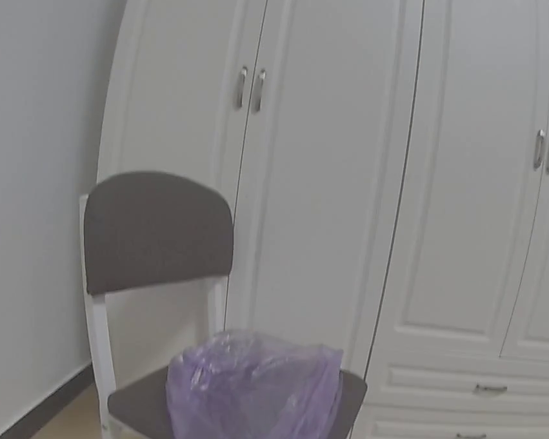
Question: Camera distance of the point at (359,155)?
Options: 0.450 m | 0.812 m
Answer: 0.812 m

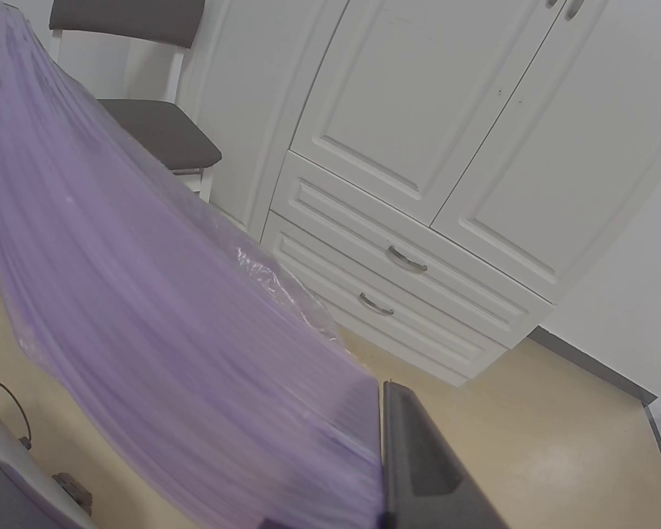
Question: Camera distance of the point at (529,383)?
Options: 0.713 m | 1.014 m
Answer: 1.014 m

